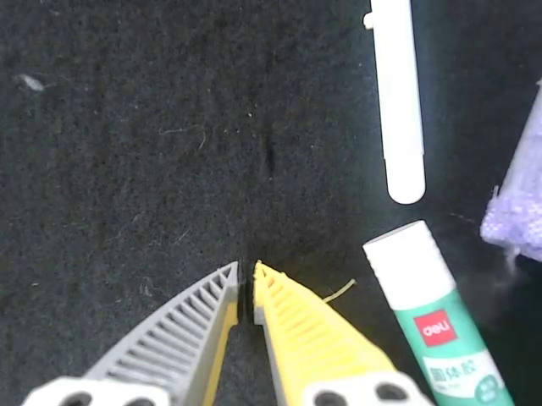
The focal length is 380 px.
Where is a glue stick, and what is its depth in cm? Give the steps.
Location: (417, 281)
Edges: (407, 339), (466, 310)
Size in pixels = sqrt((466 - 407)^2 + (339 - 310)^2) = 66 px
Actual size ≈ 2.0 cm
Distance from the camera = focal length * actual size / size in pixels = 380 * 2.0 / 66 = 11.5 cm
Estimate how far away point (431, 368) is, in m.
0.12
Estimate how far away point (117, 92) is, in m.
0.16
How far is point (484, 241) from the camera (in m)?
0.13
